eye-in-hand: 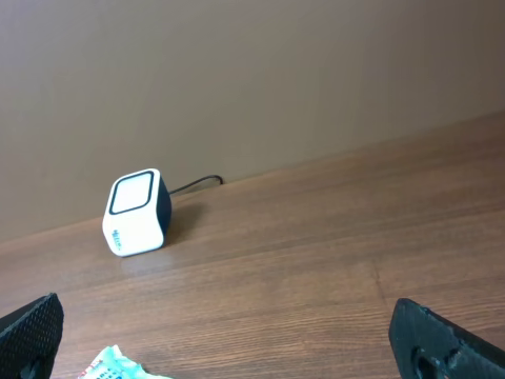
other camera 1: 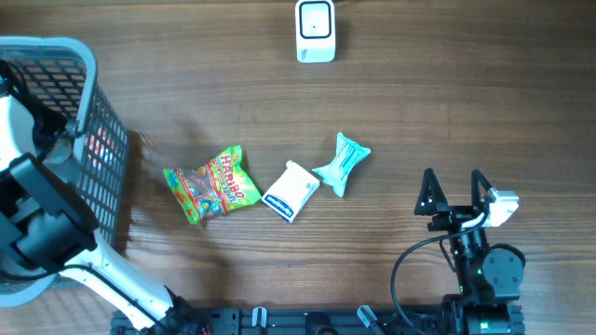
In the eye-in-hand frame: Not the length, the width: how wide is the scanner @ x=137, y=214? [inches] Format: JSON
{"answer_in": 4.2}
